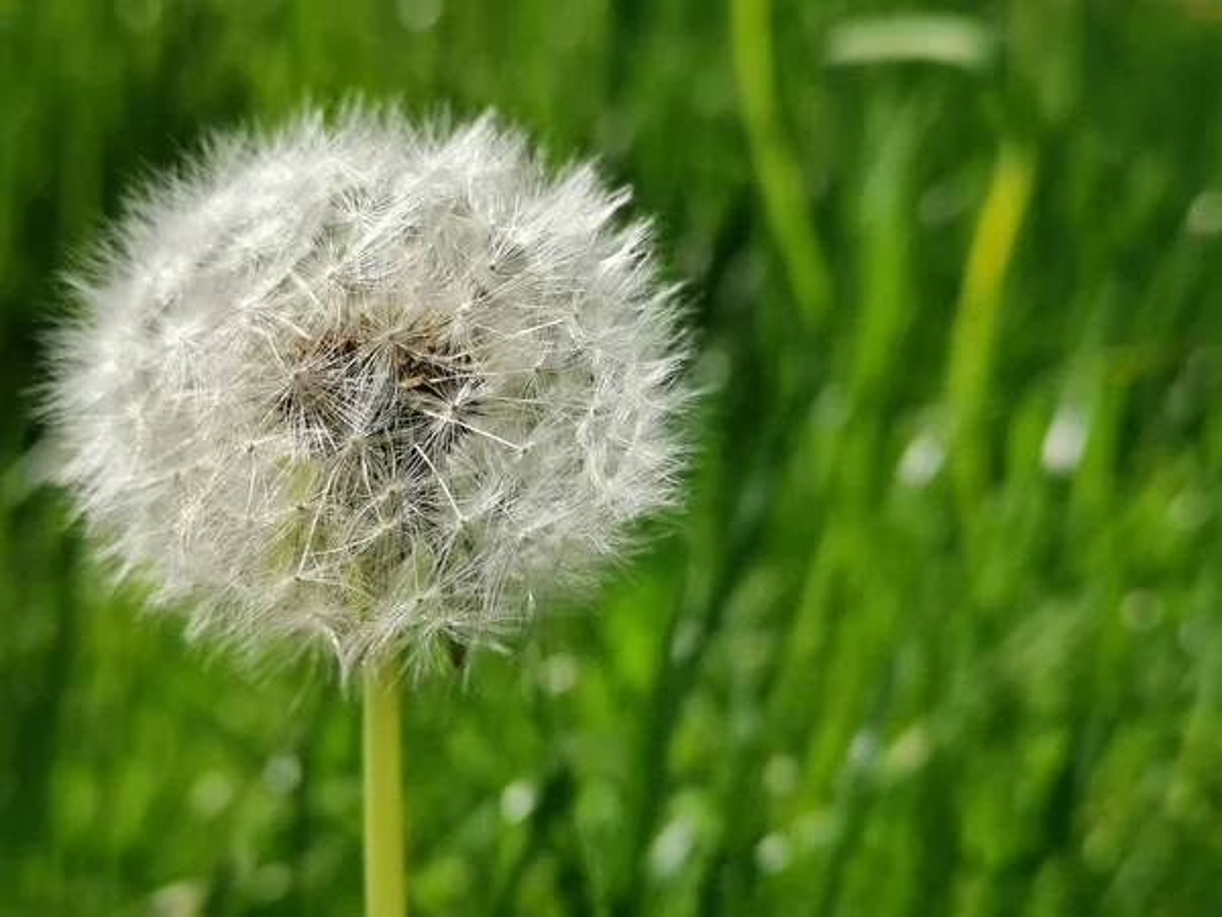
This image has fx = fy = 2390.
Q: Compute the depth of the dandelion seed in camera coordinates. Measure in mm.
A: 160 mm.
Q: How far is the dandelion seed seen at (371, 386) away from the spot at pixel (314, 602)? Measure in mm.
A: 15 mm.
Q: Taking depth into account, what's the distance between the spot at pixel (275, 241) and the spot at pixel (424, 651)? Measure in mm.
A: 33 mm.
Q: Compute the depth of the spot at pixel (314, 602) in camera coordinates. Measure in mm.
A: 159 mm.
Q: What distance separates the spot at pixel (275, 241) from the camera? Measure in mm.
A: 171 mm.
